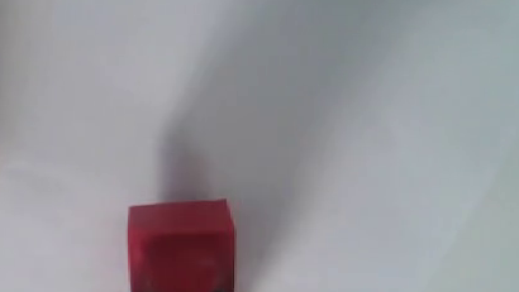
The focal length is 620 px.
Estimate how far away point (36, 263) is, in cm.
14.3
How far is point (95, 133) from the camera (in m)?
0.135
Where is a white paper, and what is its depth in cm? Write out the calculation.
Pixel: (329, 67)
Edges: (24, 130), (457, 229)
Size in the image = √((457 - 24)² + (229 - 130)²) = 444 px
Physical size ≈ 10.3 cm
Distance = focal length · physical size / size in the image = 620 · 10.3 / 444 = 14.4 cm
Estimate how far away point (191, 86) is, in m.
0.133
